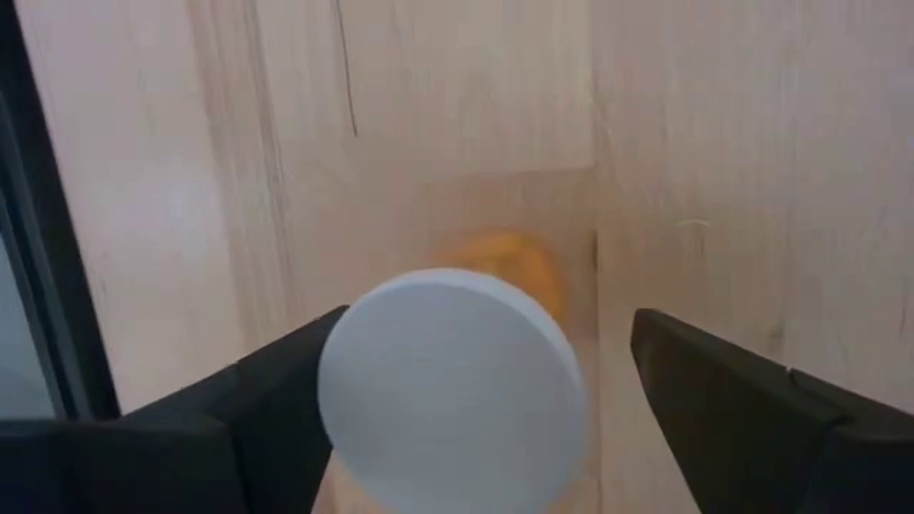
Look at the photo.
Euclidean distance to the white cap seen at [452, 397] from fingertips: 4 centimetres
